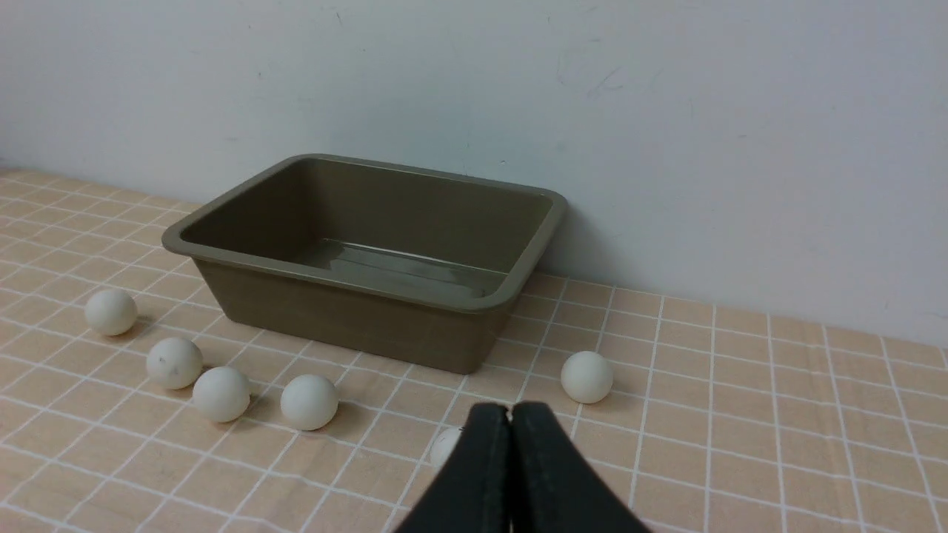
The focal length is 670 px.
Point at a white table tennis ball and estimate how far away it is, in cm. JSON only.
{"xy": [583, 376], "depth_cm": 50.9}
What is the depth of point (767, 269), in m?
0.627
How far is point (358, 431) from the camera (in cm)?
49.5
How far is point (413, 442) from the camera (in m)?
0.487
